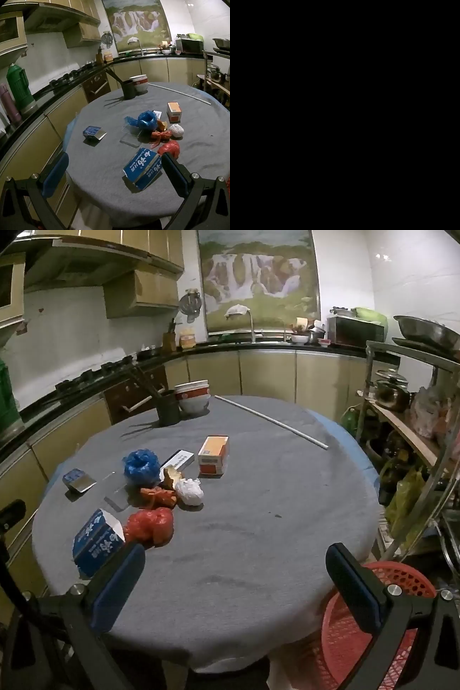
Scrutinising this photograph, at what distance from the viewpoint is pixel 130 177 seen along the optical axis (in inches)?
8.74

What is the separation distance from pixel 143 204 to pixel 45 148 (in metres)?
0.54

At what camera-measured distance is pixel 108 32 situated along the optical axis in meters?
1.71

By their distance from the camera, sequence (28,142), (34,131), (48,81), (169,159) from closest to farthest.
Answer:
(169,159)
(28,142)
(34,131)
(48,81)

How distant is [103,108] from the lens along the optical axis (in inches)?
24.64

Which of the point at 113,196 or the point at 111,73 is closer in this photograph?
the point at 113,196

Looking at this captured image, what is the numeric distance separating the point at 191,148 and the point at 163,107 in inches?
10.49

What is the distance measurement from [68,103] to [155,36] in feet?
6.64

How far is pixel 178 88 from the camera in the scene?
64.6 centimetres

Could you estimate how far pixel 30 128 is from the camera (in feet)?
1.36

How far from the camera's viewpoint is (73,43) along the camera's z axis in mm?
1314

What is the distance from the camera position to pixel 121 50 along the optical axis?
1.90 m

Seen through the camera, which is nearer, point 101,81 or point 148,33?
point 101,81

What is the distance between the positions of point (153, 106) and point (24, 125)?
635 millimetres

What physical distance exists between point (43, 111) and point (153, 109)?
22.48 inches

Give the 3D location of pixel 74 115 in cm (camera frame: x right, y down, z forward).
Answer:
(-29.2, 0.0, 74.1)

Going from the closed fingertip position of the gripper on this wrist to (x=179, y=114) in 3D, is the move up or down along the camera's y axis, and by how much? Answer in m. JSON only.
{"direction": "up", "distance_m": 0.048}

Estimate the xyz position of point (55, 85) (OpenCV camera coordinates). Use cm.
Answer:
(-56.2, -28.7, 88.8)

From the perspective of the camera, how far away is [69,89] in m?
0.70

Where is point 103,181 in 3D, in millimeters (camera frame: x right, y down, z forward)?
(-32, 183, 258)

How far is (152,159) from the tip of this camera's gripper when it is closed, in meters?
0.14

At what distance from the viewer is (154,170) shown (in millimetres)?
218

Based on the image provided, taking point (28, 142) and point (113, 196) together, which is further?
point (28, 142)

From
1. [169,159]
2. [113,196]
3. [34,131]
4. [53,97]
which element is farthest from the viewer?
[53,97]

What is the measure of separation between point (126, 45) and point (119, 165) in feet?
7.11

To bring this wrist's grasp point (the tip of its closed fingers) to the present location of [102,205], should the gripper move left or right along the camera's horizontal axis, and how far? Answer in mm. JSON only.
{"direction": "left", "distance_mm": 29}

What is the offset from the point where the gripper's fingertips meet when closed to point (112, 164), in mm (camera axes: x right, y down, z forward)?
(-8, 108, 175)
